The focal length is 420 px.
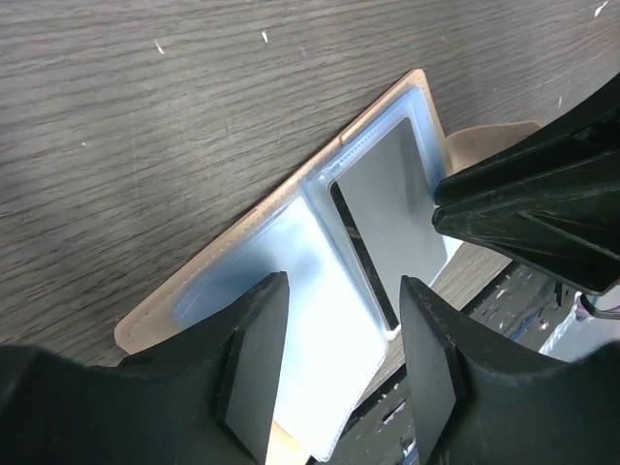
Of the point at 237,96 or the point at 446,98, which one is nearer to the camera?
the point at 237,96

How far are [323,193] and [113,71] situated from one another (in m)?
0.075

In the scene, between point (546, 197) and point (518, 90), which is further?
point (518, 90)

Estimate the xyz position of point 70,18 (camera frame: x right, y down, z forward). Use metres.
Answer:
(-0.057, -0.051, 0.105)

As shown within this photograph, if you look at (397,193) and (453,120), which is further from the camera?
(453,120)

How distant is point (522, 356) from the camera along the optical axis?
7.4 centimetres

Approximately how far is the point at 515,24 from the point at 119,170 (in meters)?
0.227

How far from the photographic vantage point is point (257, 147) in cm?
14.2

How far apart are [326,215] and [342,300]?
0.126ft

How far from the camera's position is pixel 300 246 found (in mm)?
154

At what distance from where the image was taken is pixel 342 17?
0.153m

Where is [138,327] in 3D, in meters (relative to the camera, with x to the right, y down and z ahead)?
(-0.051, 0.029, 0.130)

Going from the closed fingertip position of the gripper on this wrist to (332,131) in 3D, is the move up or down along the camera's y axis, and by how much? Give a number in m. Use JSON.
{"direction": "up", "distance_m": 0.058}

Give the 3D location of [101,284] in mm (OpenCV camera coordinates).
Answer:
(-57, 14, 121)

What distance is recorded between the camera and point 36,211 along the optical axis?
10.8 cm

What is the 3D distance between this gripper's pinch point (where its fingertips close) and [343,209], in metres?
0.031

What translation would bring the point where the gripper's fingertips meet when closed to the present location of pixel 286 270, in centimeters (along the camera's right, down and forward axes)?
(-1.9, -0.5, 0.3)

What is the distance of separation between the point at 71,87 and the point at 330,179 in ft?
0.274

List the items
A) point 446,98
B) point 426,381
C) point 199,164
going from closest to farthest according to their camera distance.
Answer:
point 426,381 → point 199,164 → point 446,98

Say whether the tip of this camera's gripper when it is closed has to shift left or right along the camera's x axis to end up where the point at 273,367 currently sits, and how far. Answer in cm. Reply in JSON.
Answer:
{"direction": "left", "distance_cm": 2.1}

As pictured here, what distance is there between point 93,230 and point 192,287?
1.34 inches

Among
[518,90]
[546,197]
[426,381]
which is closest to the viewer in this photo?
[426,381]

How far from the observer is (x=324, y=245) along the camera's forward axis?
16.0 cm

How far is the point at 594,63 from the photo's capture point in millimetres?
314

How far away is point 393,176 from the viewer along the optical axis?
0.577 feet

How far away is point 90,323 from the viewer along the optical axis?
12.1 cm

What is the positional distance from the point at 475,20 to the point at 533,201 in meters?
0.107
